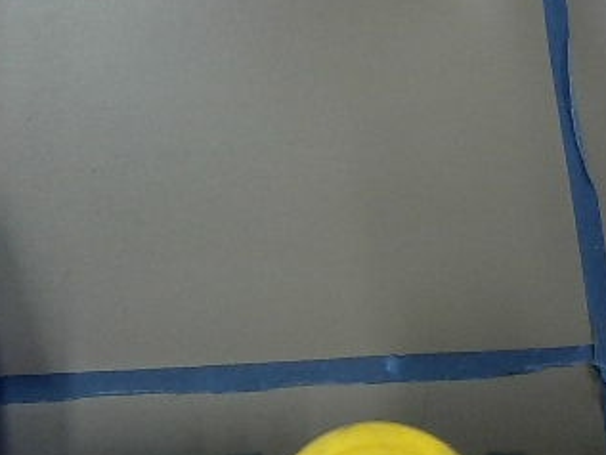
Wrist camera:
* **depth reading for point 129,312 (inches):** 13.0
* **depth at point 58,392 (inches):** 12.6
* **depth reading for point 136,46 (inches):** 14.4
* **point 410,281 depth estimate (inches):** 13.1
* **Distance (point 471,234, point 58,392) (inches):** 6.4
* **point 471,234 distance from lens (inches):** 13.4
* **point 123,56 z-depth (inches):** 14.3
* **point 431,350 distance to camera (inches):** 12.8
